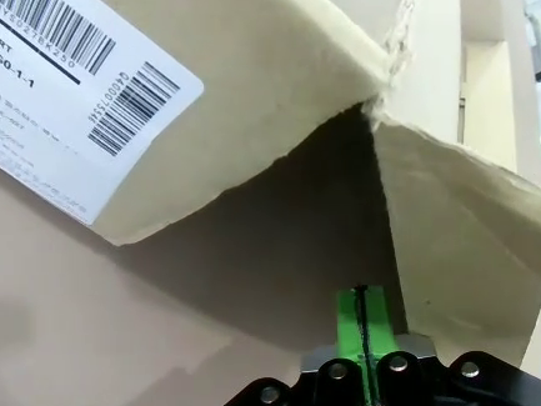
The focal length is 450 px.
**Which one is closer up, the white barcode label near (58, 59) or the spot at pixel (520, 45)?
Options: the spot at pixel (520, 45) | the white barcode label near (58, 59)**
the white barcode label near (58, 59)

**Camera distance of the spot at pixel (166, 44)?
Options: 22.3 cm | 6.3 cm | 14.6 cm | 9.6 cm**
6.3 cm

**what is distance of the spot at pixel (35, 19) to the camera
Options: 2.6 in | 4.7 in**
2.6 in

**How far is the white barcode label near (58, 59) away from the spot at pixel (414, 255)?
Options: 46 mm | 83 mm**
83 mm

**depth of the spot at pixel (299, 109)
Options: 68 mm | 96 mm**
68 mm

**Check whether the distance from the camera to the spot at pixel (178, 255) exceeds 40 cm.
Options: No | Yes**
No

